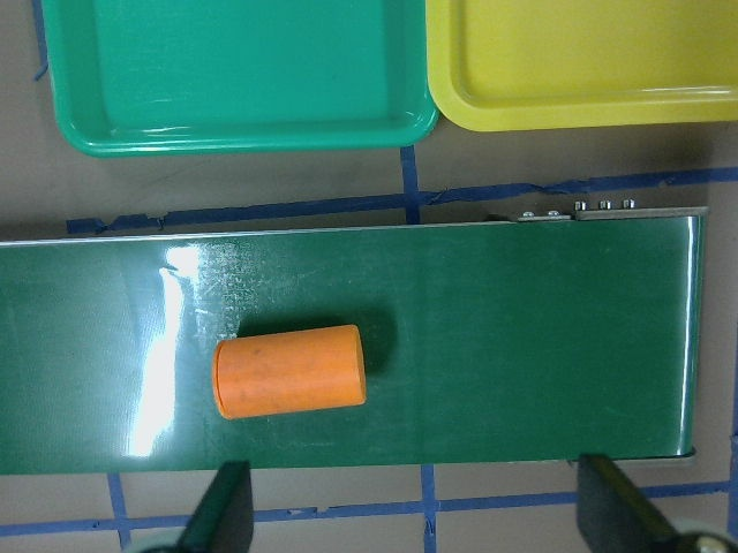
Input: Estimate how far from the lens pixel 594,406 is.
Output: Roughly 0.330 metres.
Input: What's the depth of pixel 569,279 in this frame?
Output: Roughly 0.317 metres.
Input: Tell me the distance between the camera and pixel 316,383.
Output: Roughly 0.302 metres.
Input: What is the distance between the camera and pixel 488,243?
Output: Roughly 0.314 metres.
Input: Distance of pixel 401,403 from the lens?
Output: Roughly 0.333 metres.
Input: Where along the depth axis is pixel 398,348, counting from the camera?
Output: Roughly 0.327 metres.
